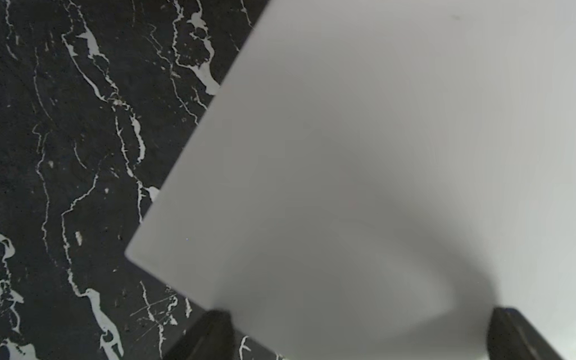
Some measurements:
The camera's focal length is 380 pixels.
[request] Estimate how far from the lens the point at (x=18, y=152) is.
[reply] 26.5 centimeters
[request] Assess if the point at (x=0, y=206) is at a larger distance from the camera than the point at (x=398, y=303).
[reply] Yes
[request] For this image, determine the depth of the point at (x=545, y=235).
[reply] 8.5 centimeters
[request] Work out how far the point at (x=522, y=121) is from the camera's viewpoint.
[reply] 8.1 centimeters
[request] What is the depth value of the point at (x=467, y=137)?
[reply] 8.4 centimeters
[request] How much distance separates the camera from the point at (x=45, y=202)?
[reply] 27.0 centimeters
